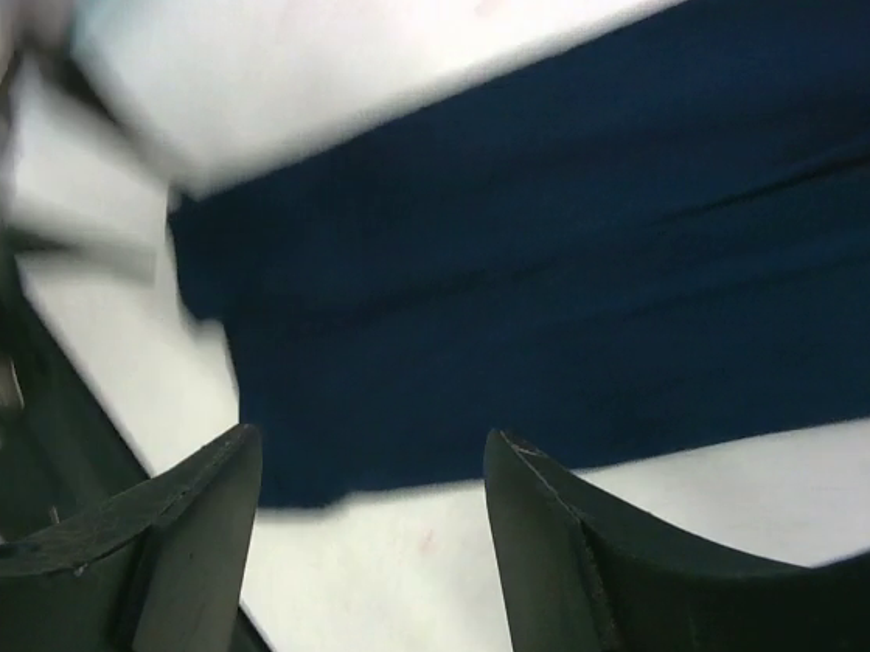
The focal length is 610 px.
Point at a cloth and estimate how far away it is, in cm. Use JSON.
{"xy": [609, 255], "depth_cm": 29.3}
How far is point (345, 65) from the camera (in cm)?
34.8
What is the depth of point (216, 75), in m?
0.379
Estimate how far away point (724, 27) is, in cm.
27.3
